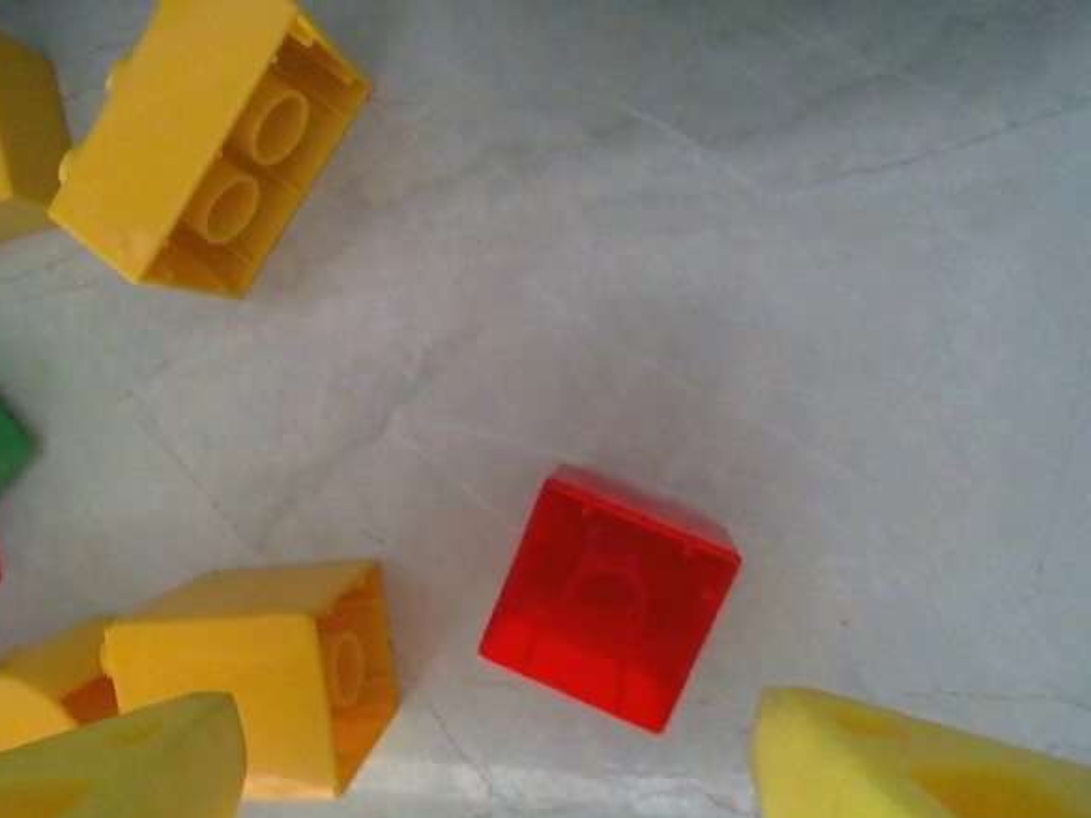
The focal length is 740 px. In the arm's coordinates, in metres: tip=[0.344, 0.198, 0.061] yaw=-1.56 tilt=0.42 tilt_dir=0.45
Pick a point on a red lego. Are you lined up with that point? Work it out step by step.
Red lego: at (618, 581)
Going straight down, the gripper lands at: (523, 658)
Offset right in the picture: about 0.015 m
Offset up in the picture: about 0.014 m
Picture right, in the arm's axes = (cos(yaw), sin(yaw)) = (cos(-1.56), sin(-1.56)) = (0.011, -1.000)
Picture up, in the arm's axes = (-sin(yaw), cos(yaw)) = (1.000, 0.011)
Move = offset right * picture right + offset up * picture up = 0.015 * (0.011, -1.000) + 0.014 * (1.000, 0.011) = (0.014, -0.015) m
New position = tip + move = (0.344, 0.198) + (0.014, -0.015) = (0.358, 0.183) m
Distance to move = sqrt(0.014^2 + (-0.015)^2) = 0.021 m
Lined up (within 0.02 m)? 0.021 >= 0.02, so no
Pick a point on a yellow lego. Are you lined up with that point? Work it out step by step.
Yellow lego: at (232, 102)
Going straight down, the gripper lands at: (523, 658)
Offset right in the picture: about -0.040 m
Offset up in the picture: about 0.085 m
Picture right, in the arm's axes = (cos(yaw), sin(yaw)) = (cos(-1.56), sin(-1.56)) = (0.011, -1.000)
Picture up, in the arm's axes = (-sin(yaw), cos(yaw)) = (1.000, 0.011)
Move = offset right * picture right + offset up * picture up = -0.040 * (0.011, -1.000) + 0.085 * (1.000, 0.011) = (0.085, 0.041) m
New position = tip + move = (0.344, 0.198) + (0.085, 0.041) = (0.429, 0.239) m
Distance to move = sqrt(0.085^2 + 0.041^2) = 0.094 m
Lined up (within 0.02 m)? 0.094 >= 0.02, so no
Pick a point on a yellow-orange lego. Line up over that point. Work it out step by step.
Yellow-orange lego: at (290, 641)
Going straight down, the gripper lands at: (523, 658)
Offset right in the picture: about -0.036 m
Offset up in the picture: about 0.004 m
Picture right, in the arm's axes = (cos(yaw), sin(yaw)) = (cos(-1.56), sin(-1.56)) = (0.011, -1.000)
Picture up, in the arm's axes = (-sin(yaw), cos(yaw)) = (1.000, 0.011)
Move = offset right * picture right + offset up * picture up = -0.036 * (0.011, -1.000) + 0.004 * (1.000, 0.011) = (0.004, 0.036) m
New position = tip + move = (0.344, 0.198) + (0.004, 0.036) = (0.348, 0.234) m
Distance to move = sqrt(0.004^2 + 0.036^2) = 0.036 m
Already lined up (within 0.02 m)? 0.036 >= 0.02, so no
